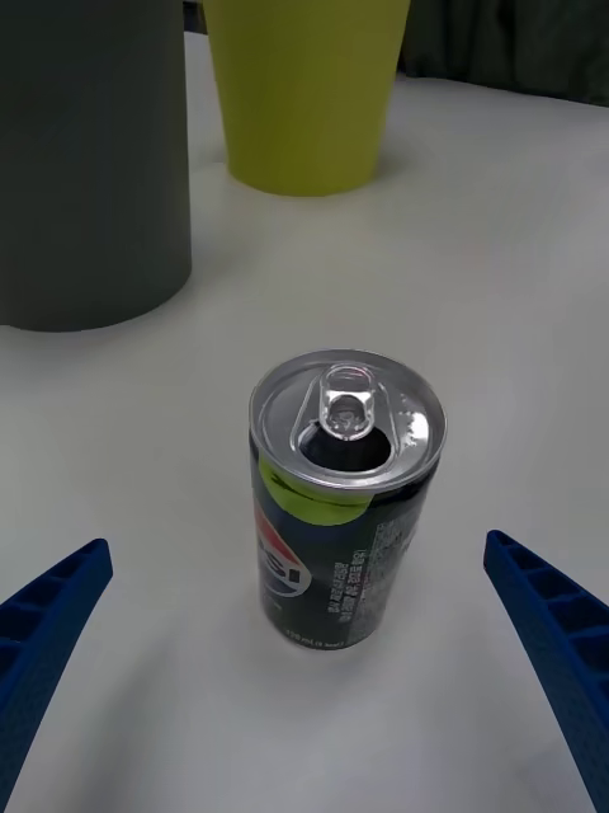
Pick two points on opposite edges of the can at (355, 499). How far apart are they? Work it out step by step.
Physical size ≈ 4.7 cm
Edges: (254, 499), (424, 499)
Size in the image = 424 − 254 = 170 px
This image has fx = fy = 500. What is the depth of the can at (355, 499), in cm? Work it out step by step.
Distance = focal length × physical size ÷ size in the image = 500 × 4.7 ÷ 170 = 13.8 cm
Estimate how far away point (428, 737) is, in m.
0.170
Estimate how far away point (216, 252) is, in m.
0.402
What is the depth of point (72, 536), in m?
0.219
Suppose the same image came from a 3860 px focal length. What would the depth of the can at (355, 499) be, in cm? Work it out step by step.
Distance = focal length × physical size ÷ size in the image = 3860 × 4.7 ÷ 170 = 106.7 cm
